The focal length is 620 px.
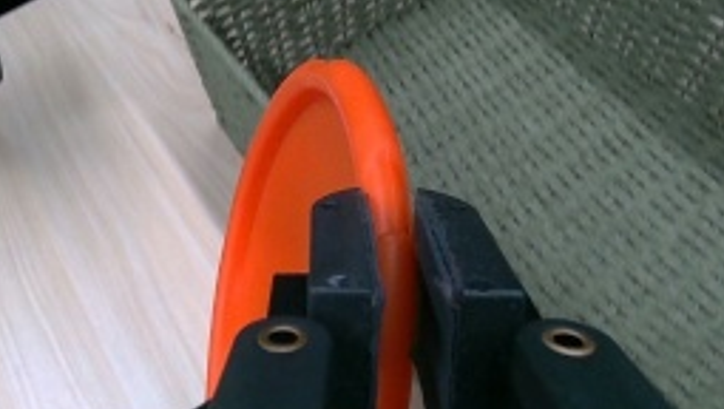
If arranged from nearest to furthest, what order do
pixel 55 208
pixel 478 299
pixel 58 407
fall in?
pixel 478 299 < pixel 58 407 < pixel 55 208

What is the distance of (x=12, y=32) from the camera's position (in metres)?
0.518

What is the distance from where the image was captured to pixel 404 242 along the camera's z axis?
0.094 m

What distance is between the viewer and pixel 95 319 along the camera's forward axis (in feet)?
1.249

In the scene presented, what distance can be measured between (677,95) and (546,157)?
0.321ft

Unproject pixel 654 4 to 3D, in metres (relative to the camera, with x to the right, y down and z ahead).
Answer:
(0.183, -0.126, 0.396)

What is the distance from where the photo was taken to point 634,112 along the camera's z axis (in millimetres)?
423

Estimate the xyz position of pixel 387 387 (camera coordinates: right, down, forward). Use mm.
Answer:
(4, 27, 91)

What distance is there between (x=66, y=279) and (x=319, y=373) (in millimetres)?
383

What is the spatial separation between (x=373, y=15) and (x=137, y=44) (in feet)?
0.651

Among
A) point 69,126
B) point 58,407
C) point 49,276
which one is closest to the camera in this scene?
point 58,407

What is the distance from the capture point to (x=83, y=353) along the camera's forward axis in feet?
1.214

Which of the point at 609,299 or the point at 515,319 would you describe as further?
the point at 609,299

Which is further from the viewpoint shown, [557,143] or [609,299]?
[557,143]

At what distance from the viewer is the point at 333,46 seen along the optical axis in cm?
46.1

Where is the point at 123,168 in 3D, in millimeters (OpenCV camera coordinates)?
(-173, -26, 437)

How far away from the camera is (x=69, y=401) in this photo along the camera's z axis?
0.356 meters

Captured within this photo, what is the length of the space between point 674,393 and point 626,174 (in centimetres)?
13.6

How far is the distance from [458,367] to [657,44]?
1.309 feet

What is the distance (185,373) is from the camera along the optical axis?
1.181 feet

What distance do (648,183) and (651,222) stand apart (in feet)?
0.092

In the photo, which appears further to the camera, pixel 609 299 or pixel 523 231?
pixel 523 231

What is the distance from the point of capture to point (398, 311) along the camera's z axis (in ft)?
0.297
